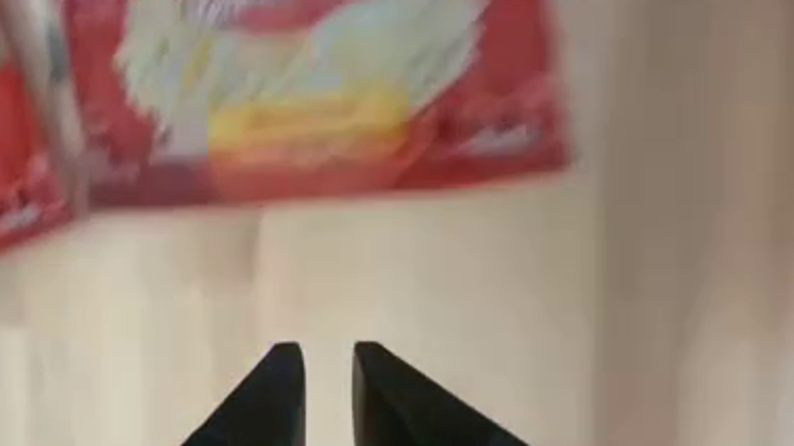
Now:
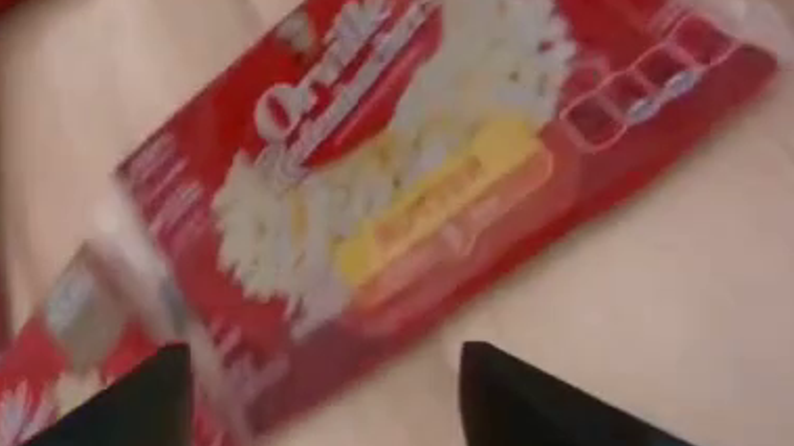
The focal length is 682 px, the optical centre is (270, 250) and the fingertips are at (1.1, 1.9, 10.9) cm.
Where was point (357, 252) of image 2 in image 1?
[231, 119]
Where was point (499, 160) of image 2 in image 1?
[370, 116]
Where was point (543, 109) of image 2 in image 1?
[420, 100]
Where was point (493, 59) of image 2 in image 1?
[413, 32]
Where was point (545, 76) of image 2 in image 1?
[439, 73]
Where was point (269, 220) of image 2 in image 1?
[172, 46]
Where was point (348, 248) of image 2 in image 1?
[225, 112]
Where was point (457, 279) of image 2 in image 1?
[294, 183]
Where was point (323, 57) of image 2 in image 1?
out of view
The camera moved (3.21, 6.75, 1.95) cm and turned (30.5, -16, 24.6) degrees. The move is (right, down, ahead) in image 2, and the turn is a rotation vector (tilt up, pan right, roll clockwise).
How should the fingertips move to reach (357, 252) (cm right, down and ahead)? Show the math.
Same point in image 1: (231, 119)
Lens distortion: small
With the camera's turn undone = (231, 119) rotated by (-30.5, 16, -24.6) degrees = (453, 471)
Disparity in y = 471 - 252 = 219 px
Pixels from centre = 471 - 250 = 221 px
Depth = (focal length * move down - pixels from centre * move ahead) / disparity = (682 * 6.75 - 221 * 1.95) / 219 = (4603.5 - 430.95) / 219 = 4172.55 / 219 = 19.1 cm
Right of the camera = (x - centre x) * depth / focal length = (357 - 270) * 19.1 / 682 = 2.4 cm
Down from the camera = (y - centre y) * depth / focal length = (252 - 250) * 19.1 / 682 = 0.1 cm
Offset = (right, down, depth) - fingertips = (2.4, 0.1, 19.1) - (1.1, 1.9, 10.9) = (1.3, -1.8, 8.2) cm
Between the fingers? no
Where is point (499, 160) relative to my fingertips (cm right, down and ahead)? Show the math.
Same point in image 1: (370, 116)
Lens distortion: small
With the camera's turn undone = (370, 116) rotated by (-30.5, 16, -24.6) degrees = (591, 405)
Disparity in y = 405 - 160 = 245 px
Pixels from centre = 405 - 250 = 155 px
Depth = (focal length * move down - pixels from centre * move ahead) / disparity = (682 * 6.75 - 155 * 1.95) / 245 = (4603.5 - 302.25) / 245 = 4301.25 / 245 = 17.6 cm
Right of the camera = (x - centre x) * depth / focal length = (499 - 270) * 17.6 / 682 = 5.9 cm
Down from the camera = (y - centre y) * depth / focal length = (160 - 250) * 17.6 / 682 = -2.3 cm
Offset = (right, down, depth) - fingertips = (5.9, -2.3, 17.6) - (1.1, 1.9, 10.9) = (4.8, -4.2, 6.7) cm
Between the fingers? no
